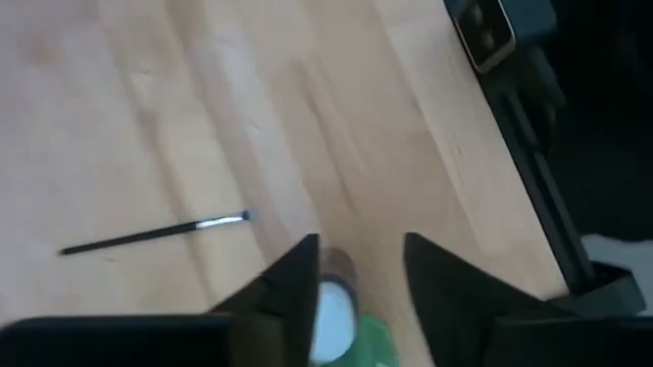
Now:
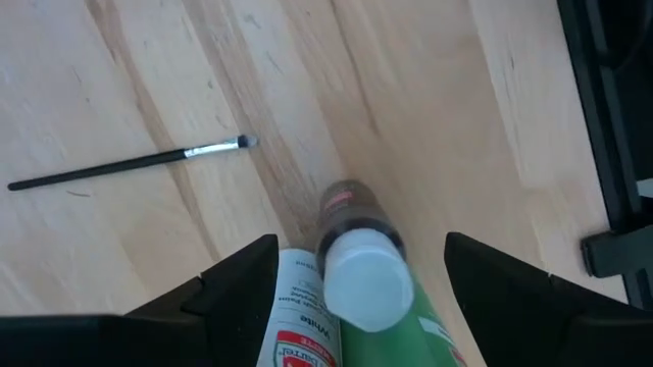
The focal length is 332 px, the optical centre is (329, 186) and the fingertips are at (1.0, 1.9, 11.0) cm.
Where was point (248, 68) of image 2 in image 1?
[251, 159]
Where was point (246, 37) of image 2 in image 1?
[250, 137]
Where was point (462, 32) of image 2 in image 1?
[416, 129]
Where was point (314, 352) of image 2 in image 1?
out of view
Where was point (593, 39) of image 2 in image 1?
[525, 135]
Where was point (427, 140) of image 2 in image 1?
[393, 213]
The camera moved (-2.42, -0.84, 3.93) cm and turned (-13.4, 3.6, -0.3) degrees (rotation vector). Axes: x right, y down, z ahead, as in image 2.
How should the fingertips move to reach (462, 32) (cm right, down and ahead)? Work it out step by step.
In image 1: (416, 129)
Lens distortion: small
Without the rotation = (416, 129) rotated by (13.4, -3.6, 0.3) degrees = (400, 46)
Shift in x = 400 - 462 = -62 px
Pixels from centre = 400 - 329 = 71 px
Depth = (focal length × move right - pixels from centre × move ahead) / shift = (332 × (-2.42) - 71 × 3.93) / (-62) = (-803.44 - 279.03) / (-62) = -1082.47 / (-62) = 17.5 cm
Right of the camera ≈ 7.1 cm
Down from the camera ≈ -8.2 cm
From the fingertips = (right, down, depth) - fingertips = (7.1, -8.2, 17.5) - (1.0, 1.9, 11.0) = (6.1, -10.1, 6.5) cm
Would the fingertips close on that exact spot? no
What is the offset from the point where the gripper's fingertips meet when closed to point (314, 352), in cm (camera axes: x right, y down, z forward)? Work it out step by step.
In image 1: out of view, so can't triangulate
Depth by eye ≈ 12.3 cm
Right of the camera = (x - centre x) × depth / focal length = (314 - 329) × 12.3 / 332 = -0.6 cm
Down from the camera = (y - centre y) × depth / focal length = (352 - 186) × 12.3 / 332 = 6.2 cm
From the fingertips = (right, down, depth) - fingertips = (-0.6, 6.2, 12.3) - (1.0, 1.9, 11.0) = (-1.6, 4.3, 1.3) cm
Would the fingertips close on that exact spot? no
